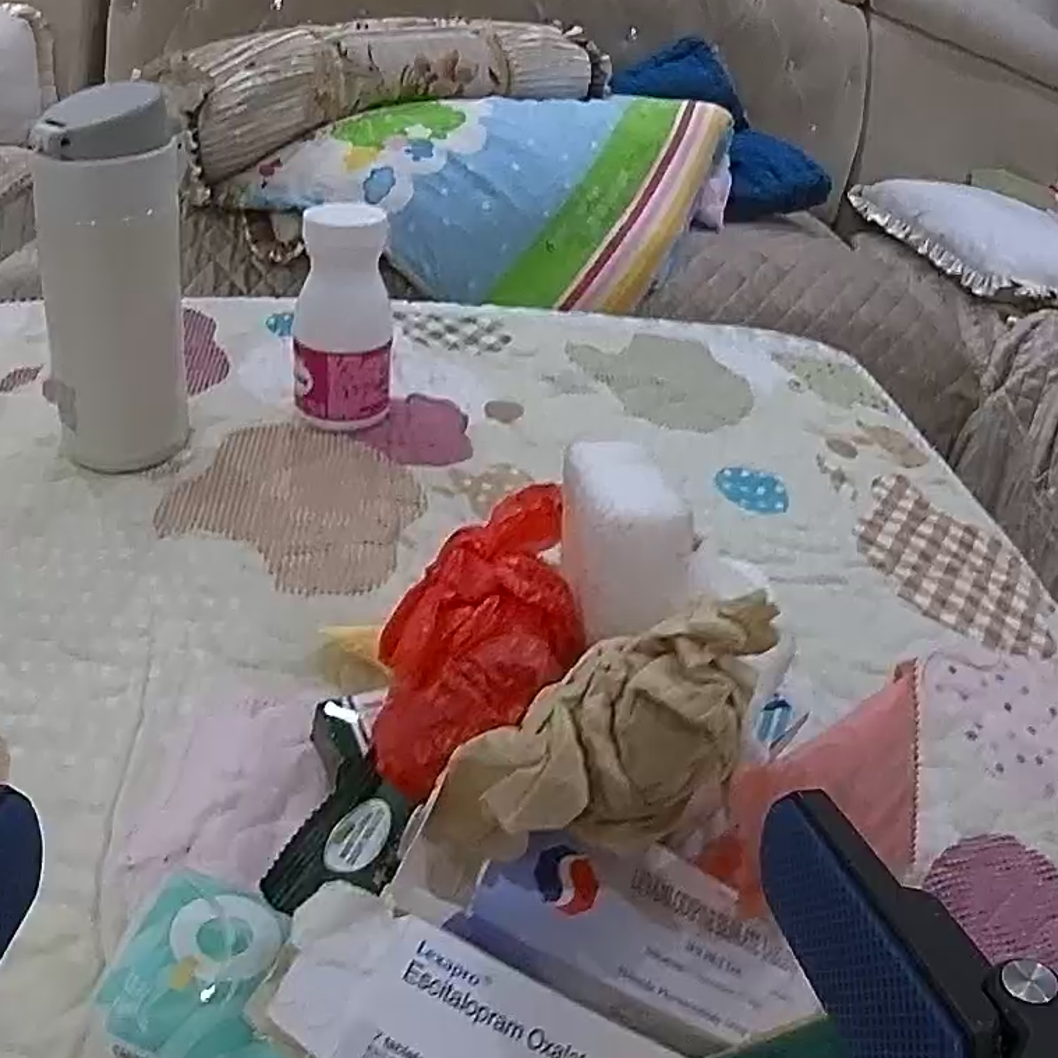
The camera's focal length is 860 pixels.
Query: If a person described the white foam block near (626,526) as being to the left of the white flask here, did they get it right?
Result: No
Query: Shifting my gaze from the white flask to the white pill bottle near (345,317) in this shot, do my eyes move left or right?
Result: Right
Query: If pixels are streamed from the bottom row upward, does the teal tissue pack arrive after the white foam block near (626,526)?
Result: No
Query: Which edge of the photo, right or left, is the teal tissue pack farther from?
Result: Right
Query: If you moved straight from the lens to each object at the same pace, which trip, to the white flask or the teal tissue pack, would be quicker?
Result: The teal tissue pack
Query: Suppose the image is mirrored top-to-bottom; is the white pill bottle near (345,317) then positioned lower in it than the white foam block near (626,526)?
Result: Yes
